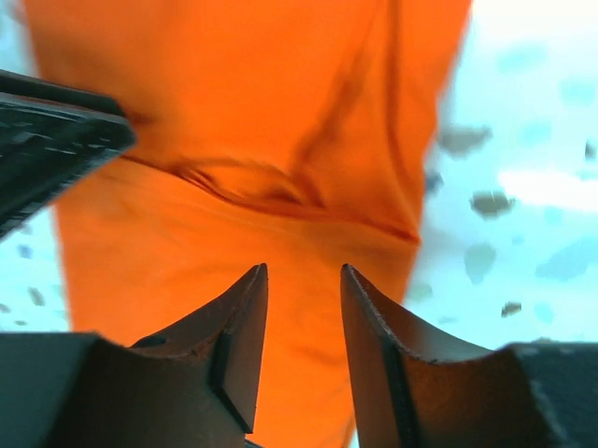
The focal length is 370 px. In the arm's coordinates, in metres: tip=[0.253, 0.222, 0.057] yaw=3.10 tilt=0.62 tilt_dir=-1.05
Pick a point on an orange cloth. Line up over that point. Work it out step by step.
Orange cloth: pixel (283, 116)
Spot straight below the gripper: (332, 239)
Gap right in the picture ≈ -0.024 m
Gap up in the picture ≈ 0.059 m
Picture right, in the arm's axes = (cos(yaw), sin(yaw)) = (cos(3.10), sin(3.10)) = (-0.999, 0.042)
Picture up, in the arm's axes = (-sin(yaw), cos(yaw)) = (-0.042, -0.999)
Move = gap right · picture right + gap up · picture up = -0.024 · (-0.999, 0.042) + 0.059 · (-0.042, -0.999) = (0.021, -0.060) m
Goal = tip + move = (0.253, 0.222) + (0.021, -0.060) = (0.274, 0.162) m
Length of the move = √(0.021² + (-0.060)²) = 0.064 m
Lined up before the move (within 0.02 m)? 0.064 ≥ 0.02, so no
